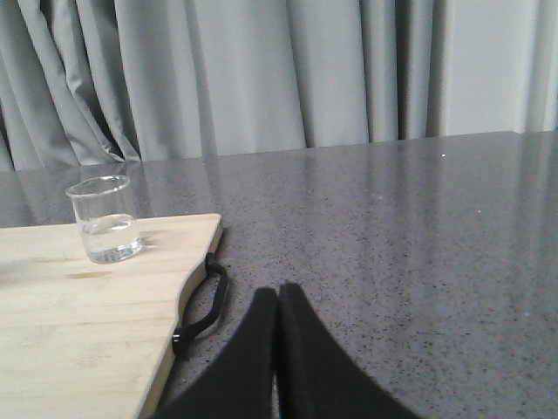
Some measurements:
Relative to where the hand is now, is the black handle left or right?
Hmm, left.

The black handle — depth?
Estimated at 26.1 cm.

